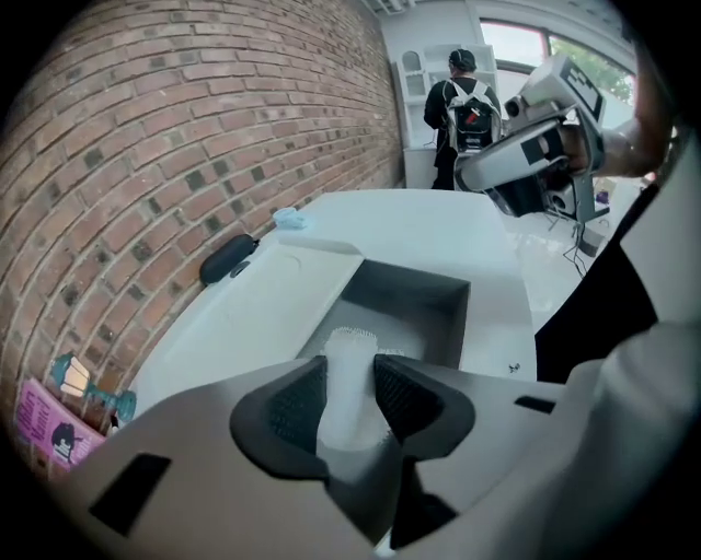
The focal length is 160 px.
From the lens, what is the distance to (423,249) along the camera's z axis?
0.274m

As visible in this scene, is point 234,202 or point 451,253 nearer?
point 451,253

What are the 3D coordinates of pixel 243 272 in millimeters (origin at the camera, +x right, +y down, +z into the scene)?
(-140, -7, 196)

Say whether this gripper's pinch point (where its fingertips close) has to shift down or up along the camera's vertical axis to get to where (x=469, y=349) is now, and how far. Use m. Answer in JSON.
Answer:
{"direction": "down", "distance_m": 0.023}

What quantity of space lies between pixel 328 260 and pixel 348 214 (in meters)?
0.306

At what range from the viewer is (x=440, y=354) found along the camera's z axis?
152 millimetres

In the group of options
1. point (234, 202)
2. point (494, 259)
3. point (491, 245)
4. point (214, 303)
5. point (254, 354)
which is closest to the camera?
point (254, 354)

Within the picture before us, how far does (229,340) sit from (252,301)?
4.6 cm

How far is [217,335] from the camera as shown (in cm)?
13.2

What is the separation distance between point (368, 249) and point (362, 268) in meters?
0.125

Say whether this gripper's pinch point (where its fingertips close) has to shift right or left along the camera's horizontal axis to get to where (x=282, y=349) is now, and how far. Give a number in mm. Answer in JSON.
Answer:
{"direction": "left", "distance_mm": 59}

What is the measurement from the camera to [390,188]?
154.9cm

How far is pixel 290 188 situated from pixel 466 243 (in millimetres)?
573

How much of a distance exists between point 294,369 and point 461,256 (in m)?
0.284

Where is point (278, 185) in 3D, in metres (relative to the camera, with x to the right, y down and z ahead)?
(-0.241, -0.316, 0.491)

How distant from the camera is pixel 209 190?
1.018ft

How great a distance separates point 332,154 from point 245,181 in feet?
1.629

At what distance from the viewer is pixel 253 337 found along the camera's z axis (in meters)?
0.125

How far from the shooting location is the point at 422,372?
0.225 ft

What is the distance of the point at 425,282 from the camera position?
158 mm

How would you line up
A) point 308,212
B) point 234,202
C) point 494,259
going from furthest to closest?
1. point 308,212
2. point 234,202
3. point 494,259

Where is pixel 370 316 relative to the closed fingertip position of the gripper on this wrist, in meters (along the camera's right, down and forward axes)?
(0.018, -0.006, 0.090)

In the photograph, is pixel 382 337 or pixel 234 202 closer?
pixel 382 337

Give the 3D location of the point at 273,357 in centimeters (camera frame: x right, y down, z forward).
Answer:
(-5.7, 5.9, 11.0)

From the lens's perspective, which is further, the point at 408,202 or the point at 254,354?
the point at 408,202

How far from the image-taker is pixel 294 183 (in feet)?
1.795

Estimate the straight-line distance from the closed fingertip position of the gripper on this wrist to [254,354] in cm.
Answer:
8.4
